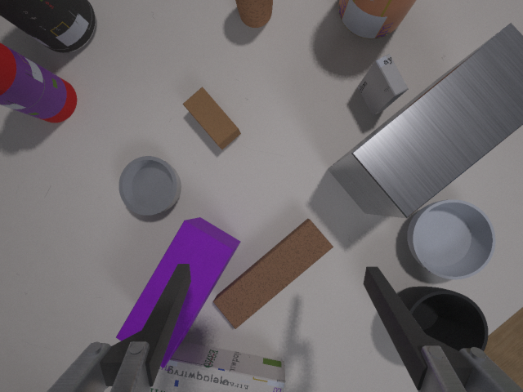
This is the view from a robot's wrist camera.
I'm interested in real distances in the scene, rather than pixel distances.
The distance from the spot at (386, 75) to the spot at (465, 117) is 7.1 cm.
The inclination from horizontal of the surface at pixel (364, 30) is 90 degrees.
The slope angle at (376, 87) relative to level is 90 degrees.
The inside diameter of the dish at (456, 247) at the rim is 6.6 cm.
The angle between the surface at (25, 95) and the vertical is 0 degrees.
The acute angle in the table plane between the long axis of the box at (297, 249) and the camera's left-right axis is 40 degrees.
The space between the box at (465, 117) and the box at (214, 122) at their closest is 9.5 cm.
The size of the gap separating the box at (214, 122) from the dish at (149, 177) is 4.8 cm.
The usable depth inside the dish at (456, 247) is 2.0 cm.
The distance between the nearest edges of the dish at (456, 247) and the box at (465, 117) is 2.6 cm.
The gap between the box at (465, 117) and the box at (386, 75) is 1.0 cm.
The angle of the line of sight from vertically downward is 3 degrees.
